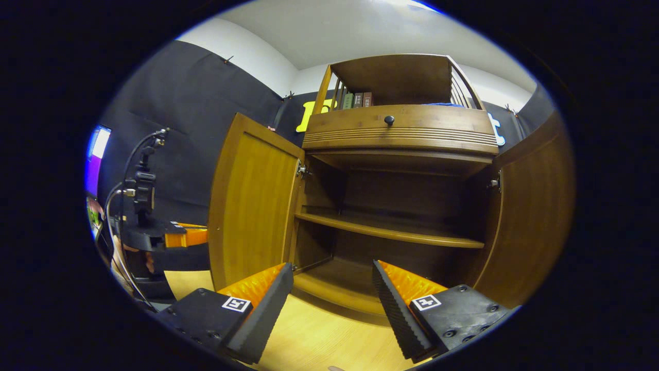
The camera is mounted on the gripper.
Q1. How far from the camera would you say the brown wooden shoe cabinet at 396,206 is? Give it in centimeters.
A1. approx. 66.3 cm

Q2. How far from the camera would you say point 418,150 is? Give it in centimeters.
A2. approx. 34.4 cm

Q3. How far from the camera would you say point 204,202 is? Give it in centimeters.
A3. approx. 74.1 cm

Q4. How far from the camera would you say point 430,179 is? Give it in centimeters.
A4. approx. 61.7 cm

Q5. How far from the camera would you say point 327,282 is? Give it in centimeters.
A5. approx. 50.9 cm

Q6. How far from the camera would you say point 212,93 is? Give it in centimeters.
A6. approx. 65.4 cm

